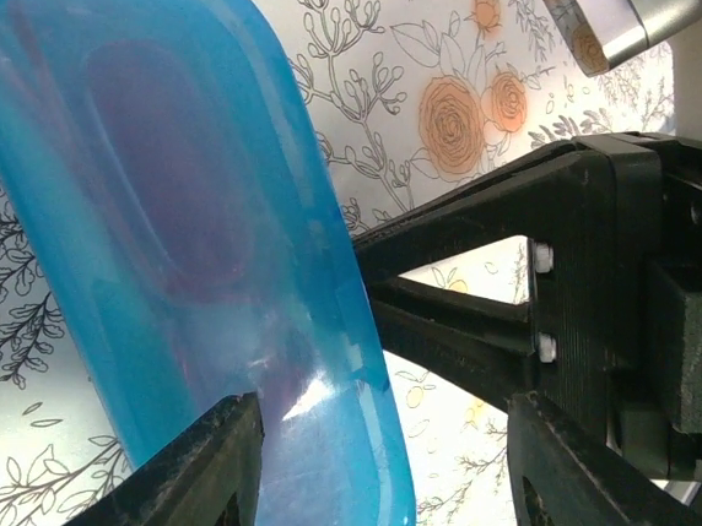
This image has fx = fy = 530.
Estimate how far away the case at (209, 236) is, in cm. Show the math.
Actual span ≈ 6.3 cm
Edges: (61, 305), (330, 182)
Span in pixels = √((330 - 61)² + (305 - 182)²) = 296 px
Depth = focal length × actual span / span in pixels = 530 × 6.3 / 296 = 11.3 cm
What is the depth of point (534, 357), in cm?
12.5
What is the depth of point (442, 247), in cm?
12.6
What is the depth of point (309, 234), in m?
0.124
